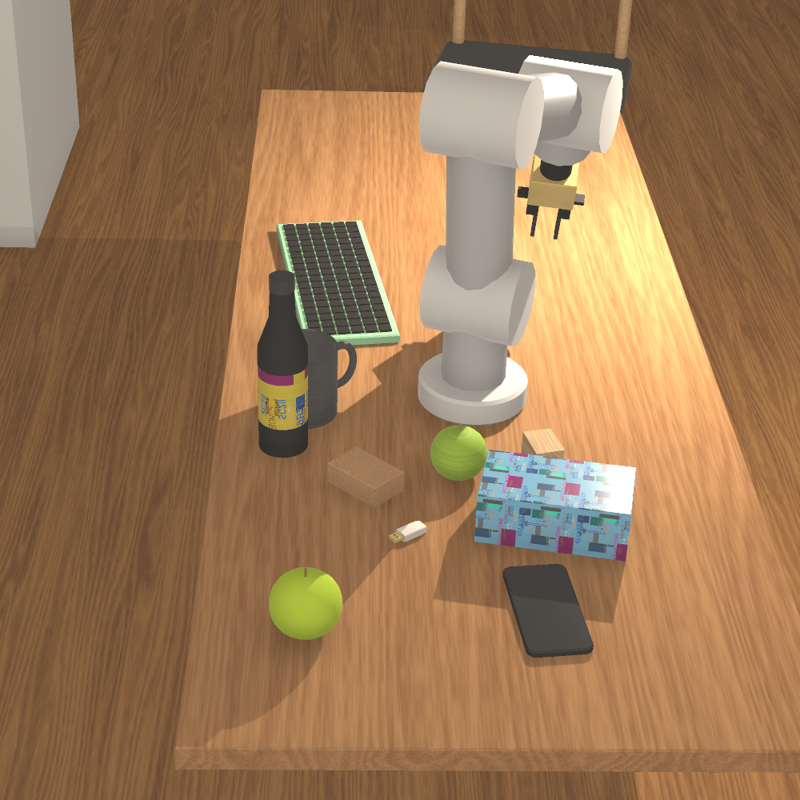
Question: Which lies at the greater depth: the spot at (x=530, y=138) or the keyboard seen at (x=337, y=282)?
Answer: the keyboard seen at (x=337, y=282)

Question: Measure how much further back the box seen at (x=366, y=477) is relative to the spot at (x=705, y=718). (in metres) Roughly is fine.
Answer: 0.3m

Question: Judge whether the spot at (x=770, y=272) lies more than 10m away from the camera. Return a boolean.
Answer: false

Question: How much extra distance from the camera does the spot at (x=490, y=405) have compared with the spot at (x=694, y=642), in metres? Roughly is fine.
Answer: 0.3m

Question: The keyboard seen at (x=337, y=282) is how far from the box seen at (x=366, y=477), in metres? Roughly is fine.
Answer: 0.5m

Question: What's the depth of the bottle seen at (x=282, y=374) in this frame, in metres? Roughly is fine.
Answer: 1.9m

